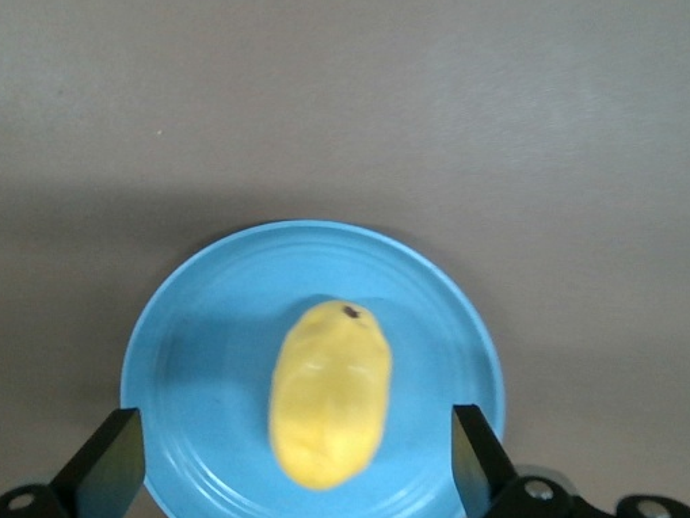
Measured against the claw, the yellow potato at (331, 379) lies right.
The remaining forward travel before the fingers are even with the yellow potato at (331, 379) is 6.0 centimeters.
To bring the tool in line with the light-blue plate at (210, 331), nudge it left.
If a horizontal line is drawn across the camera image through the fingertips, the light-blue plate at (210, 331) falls above it.
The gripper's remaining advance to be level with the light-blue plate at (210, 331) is 12.1 centimeters.
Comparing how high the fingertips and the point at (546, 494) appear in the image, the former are higher.
